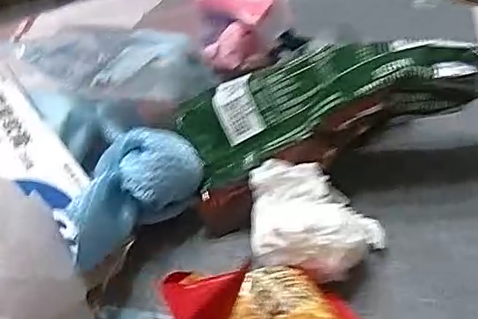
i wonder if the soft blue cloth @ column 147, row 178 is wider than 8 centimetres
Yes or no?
no
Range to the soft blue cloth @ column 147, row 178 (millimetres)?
195
